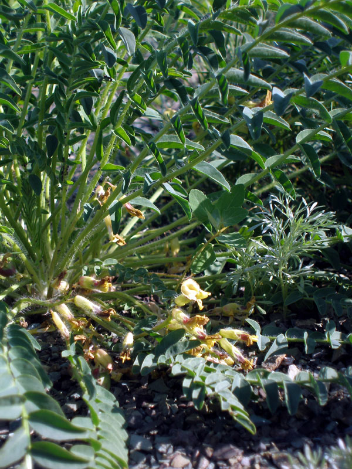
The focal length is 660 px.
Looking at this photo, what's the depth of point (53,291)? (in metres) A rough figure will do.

0.40 metres

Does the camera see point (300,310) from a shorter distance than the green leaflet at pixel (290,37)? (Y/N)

N

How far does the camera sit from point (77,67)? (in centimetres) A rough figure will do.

35 centimetres

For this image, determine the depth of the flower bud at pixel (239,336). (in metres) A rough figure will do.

0.34 metres

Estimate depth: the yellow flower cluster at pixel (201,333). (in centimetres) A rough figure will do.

33 centimetres

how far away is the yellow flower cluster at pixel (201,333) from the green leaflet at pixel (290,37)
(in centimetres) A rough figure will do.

15 centimetres

